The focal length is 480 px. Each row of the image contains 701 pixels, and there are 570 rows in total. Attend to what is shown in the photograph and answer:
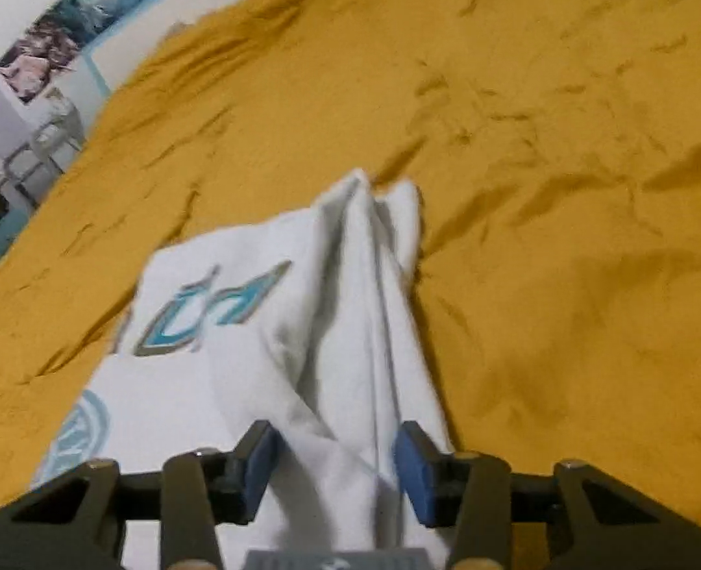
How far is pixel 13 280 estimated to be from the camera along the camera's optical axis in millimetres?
909

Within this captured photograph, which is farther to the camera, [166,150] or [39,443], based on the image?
[166,150]

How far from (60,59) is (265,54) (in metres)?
1.26

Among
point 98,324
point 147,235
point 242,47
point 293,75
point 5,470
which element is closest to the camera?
point 5,470

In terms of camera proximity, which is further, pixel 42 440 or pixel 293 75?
pixel 293 75

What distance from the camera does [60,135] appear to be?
1.79m

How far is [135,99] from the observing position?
1.52 metres

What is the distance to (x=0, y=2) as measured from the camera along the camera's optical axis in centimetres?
163.1

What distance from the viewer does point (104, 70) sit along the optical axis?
1888 mm

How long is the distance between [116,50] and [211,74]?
80.6cm

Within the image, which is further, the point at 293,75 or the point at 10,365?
the point at 293,75

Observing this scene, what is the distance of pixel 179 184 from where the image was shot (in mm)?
777

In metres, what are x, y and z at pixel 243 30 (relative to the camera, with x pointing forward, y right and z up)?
(1.447, -0.347, 0.850)

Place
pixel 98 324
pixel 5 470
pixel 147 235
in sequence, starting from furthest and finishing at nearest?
pixel 147 235 → pixel 98 324 → pixel 5 470

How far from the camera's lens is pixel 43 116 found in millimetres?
2008

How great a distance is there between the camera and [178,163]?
89.0cm

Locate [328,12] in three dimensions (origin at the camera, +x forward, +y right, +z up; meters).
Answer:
(1.362, -0.063, 0.855)

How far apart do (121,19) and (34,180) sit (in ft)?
2.68

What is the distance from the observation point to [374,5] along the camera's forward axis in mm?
1190

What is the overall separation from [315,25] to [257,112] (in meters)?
0.68

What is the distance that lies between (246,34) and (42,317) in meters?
1.21

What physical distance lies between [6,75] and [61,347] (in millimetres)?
2258

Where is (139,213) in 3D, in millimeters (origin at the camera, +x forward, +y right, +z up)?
(766, -354, 124)
